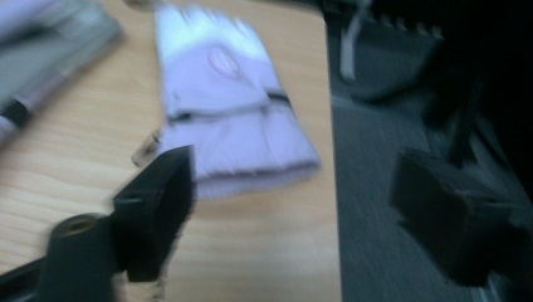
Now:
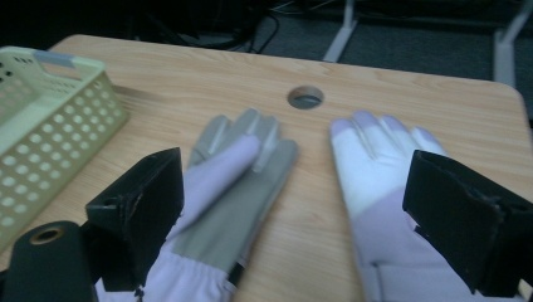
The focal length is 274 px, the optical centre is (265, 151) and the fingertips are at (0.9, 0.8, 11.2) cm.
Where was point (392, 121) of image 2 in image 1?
[218, 11]
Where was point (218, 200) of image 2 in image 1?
[5, 46]
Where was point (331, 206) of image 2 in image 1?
[152, 77]
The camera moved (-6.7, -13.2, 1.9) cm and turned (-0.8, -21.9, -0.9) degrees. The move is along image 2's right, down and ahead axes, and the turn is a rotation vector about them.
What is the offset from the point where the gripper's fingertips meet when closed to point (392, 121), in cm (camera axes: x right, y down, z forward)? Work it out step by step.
In image 1: (218, 11)
Lens distortion: small
Without the rotation = (218, 11) rotated by (0.8, 21.9, 0.9) degrees = (326, 5)
Parallax in y = 5 - 121 = -116 px
Pixels from centre = 5 - 151 = -146 px
Depth = (focal length * move down - pixels from centre * move ahead) / parallax = (274 * (-13.2) - (-146) * 1.9) / (-116) = (-3616.8 - (-277.4)) / (-116) = -3339.4 / (-116) = 28.8 cm
Right of the camera ~ 13.5 cm
Down from the camera ~ -3.2 cm
Offset = (right, down, depth) - fingertips = (13.5, -3.2, 28.8) - (0.9, 0.8, 11.2) = (12.6, -4.0, 17.6) cm
Between the fingers? no
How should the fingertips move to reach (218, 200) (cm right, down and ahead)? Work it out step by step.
In image 1: (5, 46)
Lens distortion: small
Without the rotation = (5, 46) rotated by (0.8, 21.9, 0.9) degrees = (157, 63)
Parallax in y = 63 - 200 = -137 px
Pixels from centre = 63 - 151 = -88 px
Depth = (focal length * move down - pixels from centre * move ahead) / parallax = (274 * (-13.2) - (-88) * 1.9) / (-137) = (-3616.8 - (-167.2)) / (-137) = -3449.6 / (-137) = 25.2 cm
Right of the camera = (x - centre x) * depth / focal length = (218 - 265) * 25.2 / 274 = -4.3 cm
Down from the camera = (y - centre y) * depth / focal length = (200 - 151) * 25.2 / 274 = 4.5 cm
Offset = (right, down, depth) - fingertips = (-4.3, 4.5, 25.2) - (0.9, 0.8, 11.2) = (-5.2, 3.7, 14.0) cm
Between the fingers? no
